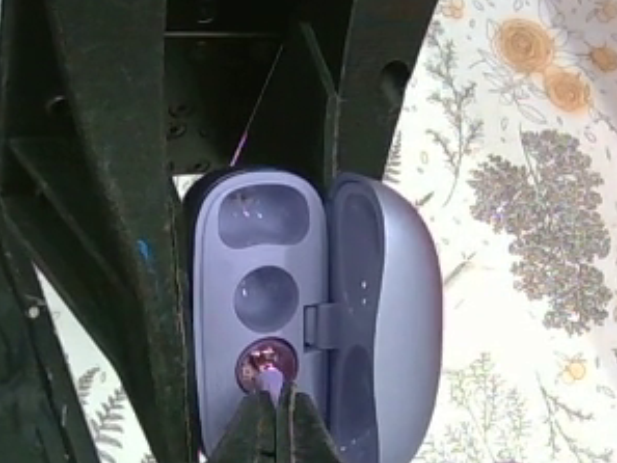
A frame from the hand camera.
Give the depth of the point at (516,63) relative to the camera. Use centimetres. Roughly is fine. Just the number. 54
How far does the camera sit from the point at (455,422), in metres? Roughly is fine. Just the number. 0.45
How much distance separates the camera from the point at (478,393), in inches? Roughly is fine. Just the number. 18
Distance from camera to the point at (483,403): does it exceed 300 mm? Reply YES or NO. YES.
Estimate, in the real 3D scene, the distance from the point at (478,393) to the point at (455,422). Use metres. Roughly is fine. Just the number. 0.02
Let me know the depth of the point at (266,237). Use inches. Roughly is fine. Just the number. 6
